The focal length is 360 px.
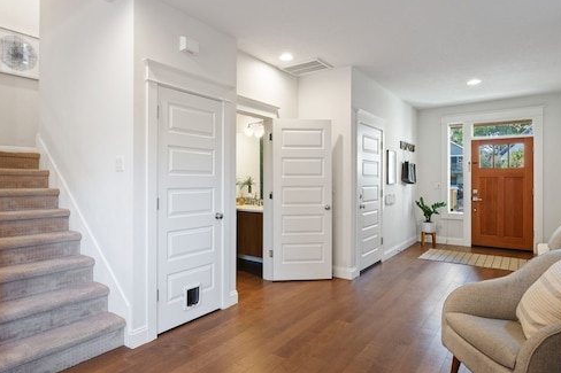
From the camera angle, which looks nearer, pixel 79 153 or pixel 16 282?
pixel 16 282

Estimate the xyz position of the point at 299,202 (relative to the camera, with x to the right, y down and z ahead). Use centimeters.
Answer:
(22, 20, 450)

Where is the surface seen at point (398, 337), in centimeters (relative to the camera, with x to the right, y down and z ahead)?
(93, 121, 298)

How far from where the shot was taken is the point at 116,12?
8.97ft

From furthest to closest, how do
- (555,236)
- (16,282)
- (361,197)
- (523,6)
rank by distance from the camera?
(361,197), (555,236), (523,6), (16,282)

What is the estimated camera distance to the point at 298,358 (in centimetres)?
258

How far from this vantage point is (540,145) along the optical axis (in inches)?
246

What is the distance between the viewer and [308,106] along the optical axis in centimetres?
493

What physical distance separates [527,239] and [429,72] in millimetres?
3713

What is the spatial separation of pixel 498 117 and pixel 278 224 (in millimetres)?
4667

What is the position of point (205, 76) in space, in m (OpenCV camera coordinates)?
(-0.68, -0.99, 3.17)

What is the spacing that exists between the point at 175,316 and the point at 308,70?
3325 millimetres

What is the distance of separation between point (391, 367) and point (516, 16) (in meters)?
3.08

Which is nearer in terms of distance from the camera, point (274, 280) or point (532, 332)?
point (532, 332)

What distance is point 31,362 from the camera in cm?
212

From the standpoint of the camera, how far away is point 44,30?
11.6 ft

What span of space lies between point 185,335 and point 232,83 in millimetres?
2318

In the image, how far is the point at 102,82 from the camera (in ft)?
9.34

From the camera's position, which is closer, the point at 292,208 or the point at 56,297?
the point at 56,297

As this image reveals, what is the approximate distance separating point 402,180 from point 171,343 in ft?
16.5

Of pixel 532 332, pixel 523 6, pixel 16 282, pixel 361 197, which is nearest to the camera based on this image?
pixel 532 332

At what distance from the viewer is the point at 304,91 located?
497 cm

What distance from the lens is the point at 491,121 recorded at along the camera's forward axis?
21.7 ft
